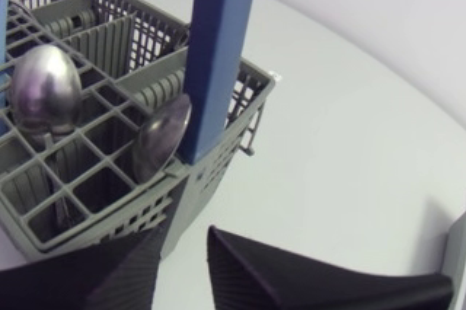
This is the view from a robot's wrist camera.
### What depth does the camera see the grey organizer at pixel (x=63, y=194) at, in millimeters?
Close to 103 mm.

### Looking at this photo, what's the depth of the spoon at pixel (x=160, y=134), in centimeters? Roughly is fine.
Around 10 cm.

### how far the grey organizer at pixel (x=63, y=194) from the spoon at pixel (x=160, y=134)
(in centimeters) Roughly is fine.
Estimated: 4 cm.

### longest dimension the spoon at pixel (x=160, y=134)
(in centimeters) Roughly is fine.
It's 3 cm long.

